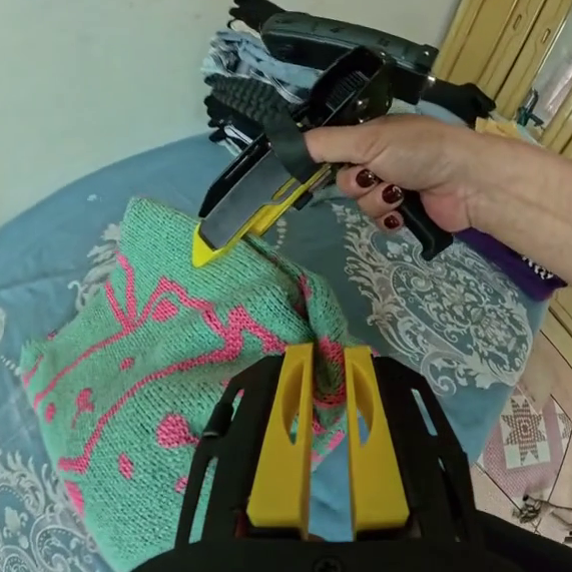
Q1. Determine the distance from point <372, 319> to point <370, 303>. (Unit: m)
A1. About 0.042 m.

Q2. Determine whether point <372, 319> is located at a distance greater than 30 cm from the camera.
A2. Yes.

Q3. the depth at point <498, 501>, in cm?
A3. About 81.4 cm.

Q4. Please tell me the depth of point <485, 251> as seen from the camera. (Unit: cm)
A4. About 72.8 cm.

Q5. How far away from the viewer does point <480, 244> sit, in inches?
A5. About 28.8 in.

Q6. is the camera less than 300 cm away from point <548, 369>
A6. Yes.

